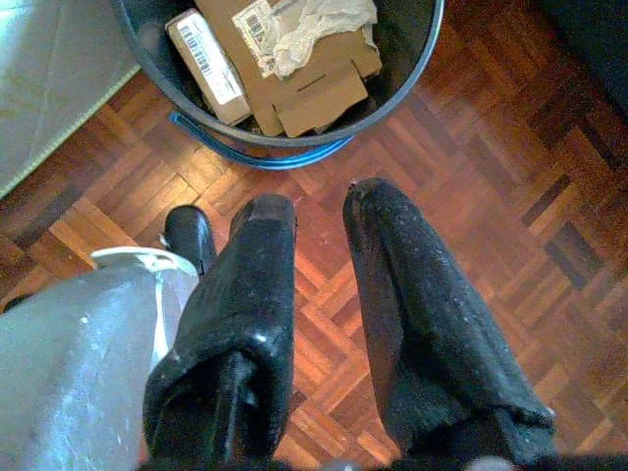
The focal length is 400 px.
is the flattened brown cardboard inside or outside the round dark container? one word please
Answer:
inside
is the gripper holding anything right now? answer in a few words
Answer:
no, nothing
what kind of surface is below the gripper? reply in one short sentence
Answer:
it's a reddish-brown wooden floor laid in a parquet pattern.
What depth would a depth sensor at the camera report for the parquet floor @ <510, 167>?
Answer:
That's 0.690 m.
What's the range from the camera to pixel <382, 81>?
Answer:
I'd say 0.437 m.
